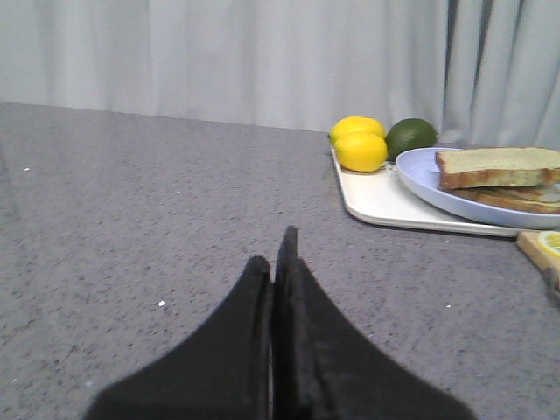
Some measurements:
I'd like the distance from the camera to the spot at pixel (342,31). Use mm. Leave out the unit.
724
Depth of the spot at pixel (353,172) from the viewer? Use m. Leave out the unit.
0.602
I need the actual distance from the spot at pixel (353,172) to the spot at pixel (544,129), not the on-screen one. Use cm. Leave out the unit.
44.1
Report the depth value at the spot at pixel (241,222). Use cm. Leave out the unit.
44.4
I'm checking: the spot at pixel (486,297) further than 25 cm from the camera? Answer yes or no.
yes
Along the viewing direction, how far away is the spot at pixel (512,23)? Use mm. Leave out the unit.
712
